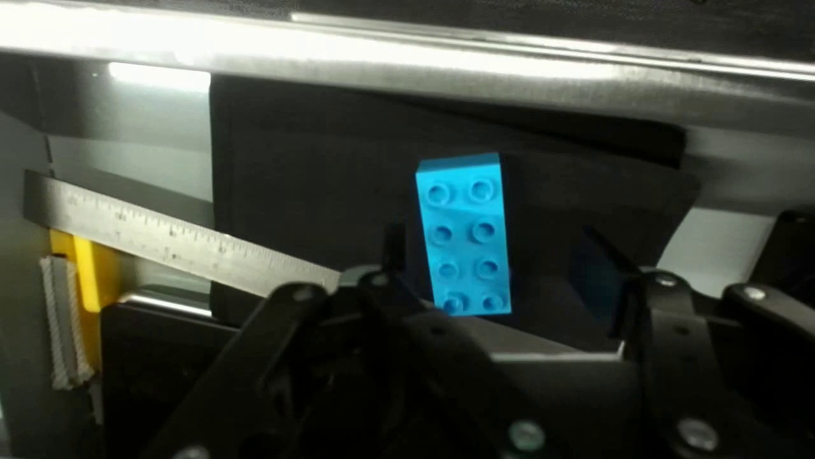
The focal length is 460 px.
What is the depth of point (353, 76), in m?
0.148
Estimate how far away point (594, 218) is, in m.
0.207
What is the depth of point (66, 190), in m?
0.231
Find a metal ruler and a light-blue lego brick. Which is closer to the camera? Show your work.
Metal ruler: pixel (158, 236), depth ≈ 23.0 cm
Light-blue lego brick: pixel (468, 245), depth ≈ 19.6 cm
Compare the depths: 19.6 < 23.0
Closer to the camera: light-blue lego brick
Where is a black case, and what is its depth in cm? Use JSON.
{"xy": [305, 159], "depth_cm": 21.5}
